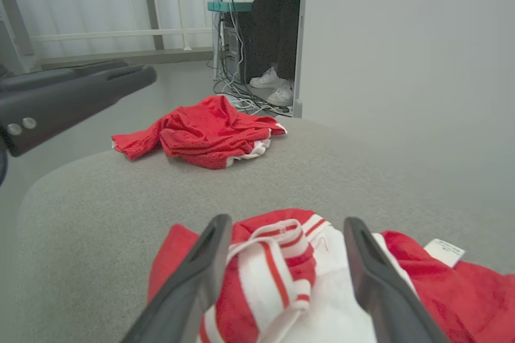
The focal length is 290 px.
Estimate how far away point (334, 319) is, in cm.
16.2
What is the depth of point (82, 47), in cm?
229.4
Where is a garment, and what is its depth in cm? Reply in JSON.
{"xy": [215, 128], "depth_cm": 41.5}
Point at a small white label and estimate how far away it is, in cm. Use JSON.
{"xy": [440, 248], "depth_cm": 24.6}
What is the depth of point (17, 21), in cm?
195.8
